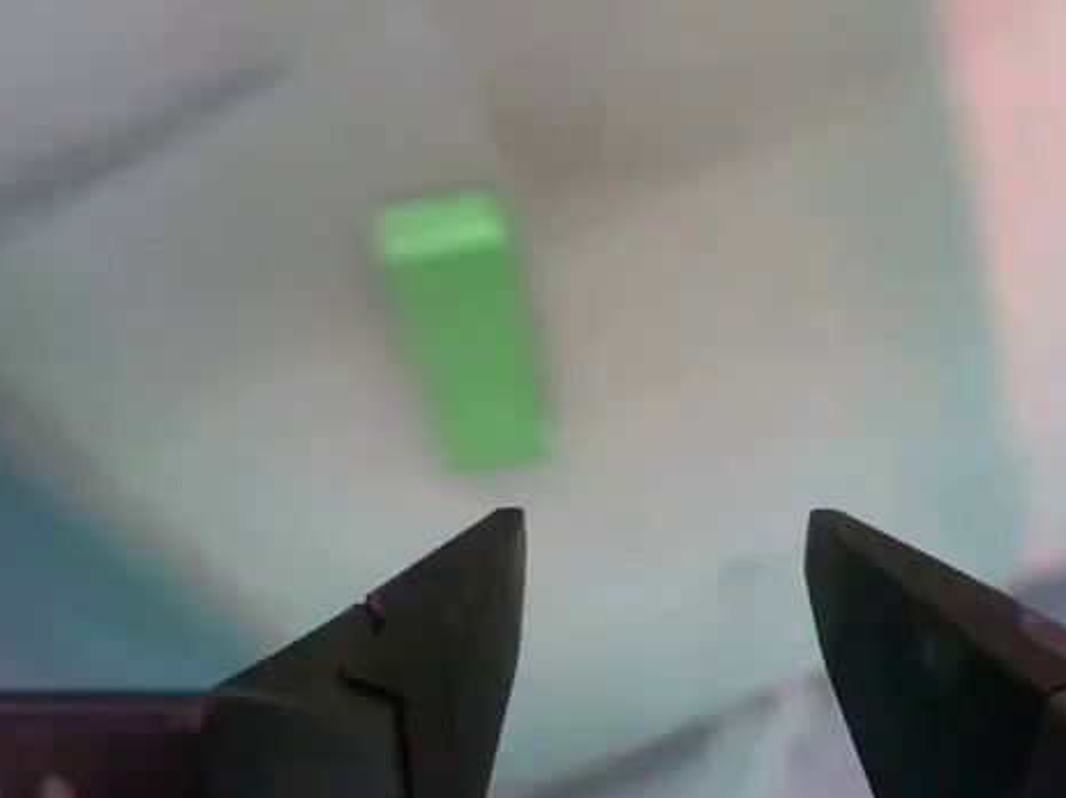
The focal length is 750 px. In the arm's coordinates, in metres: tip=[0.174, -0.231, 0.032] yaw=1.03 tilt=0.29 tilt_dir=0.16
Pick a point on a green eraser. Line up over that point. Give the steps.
Green eraser: at (446, 236)
Where the gripper would land: (618, 387)
Gap right in the image ≈ -0.030 m
Gap up in the image ≈ 0.033 m
Image right, in the arm's axes = (cos(yaw), sin(yaw)) = (cos(1.03), sin(1.03)) = (0.515, 0.857)
Image up, in the arm's axes = (-sin(yaw), cos(yaw)) = (-0.857, 0.515)
Move = gap right × image right + gap up × image up = -0.030 × (0.515, 0.857) + 0.033 × (-0.857, 0.515) = (-0.044, -0.009) m
New position = tip + move = (0.174, -0.231) + (-0.044, -0.009) = (0.130, -0.240) m
Distance to move = √((-0.044)² + (-0.009)²) = 0.045 m
Lined up before the move (within 0.02 m)? 0.045 ≥ 0.02, so no
